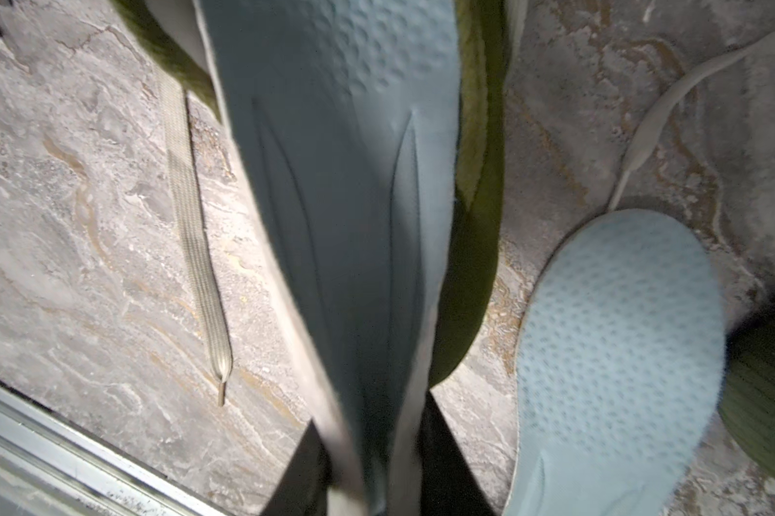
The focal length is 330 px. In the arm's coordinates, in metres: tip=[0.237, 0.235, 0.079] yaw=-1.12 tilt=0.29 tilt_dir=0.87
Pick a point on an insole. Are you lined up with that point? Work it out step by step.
Insole: at (621, 345)
Going straight down, the gripper lands at: (382, 411)
Error right in the picture ≈ 0.101 m
Error up in the picture ≈ -0.011 m (measured parallel to the ground, though from here the point appears above the landing spot)
Picture right, in the arm's axes = (cos(yaw), sin(yaw)) = (cos(-1.12), sin(-1.12)) = (0.436, -0.900)
Picture up, in the arm's axes = (-sin(yaw), cos(yaw)) = (0.900, 0.436)
Move = error right × picture right + error up × picture up = 0.101 × (0.436, -0.900) + (-0.011) × (0.900, 0.436) = (0.034, -0.096) m
Goal = tip + move = (0.237, 0.235) + (0.034, -0.096) = (0.271, 0.139) m
Length of the move = √(0.034² + (-0.096)²) = 0.102 m
Lined up (within 0.02 m)? 0.102 ≥ 0.02, so no
